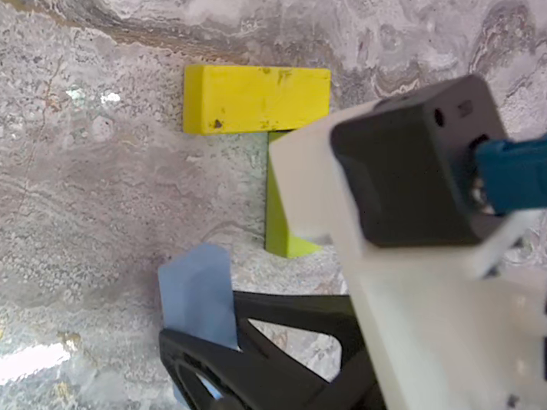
**If I'm looking through this camera, how far away is pixel (419, 221)?**
roughly 5.7 inches

**If I'm looking through this camera, how far away is pixel (356, 93)?**
roughly 13.2 inches

**If I'm looking through this camera, how far away is pixel (487, 190)?**
roughly 6.3 inches

**If I'm looking through this camera, how far away is pixel (19, 111)?**
roughly 6.8 inches

**If I'm looking through this camera, how far away is pixel (12, 385)?**
roughly 7.5 inches

**If I'm looking through this camera, how far away is pixel (495, 219)?**
roughly 6.4 inches

**Tell me the distance from the viewpoint to pixel (423, 365).**
roughly 6.7 inches

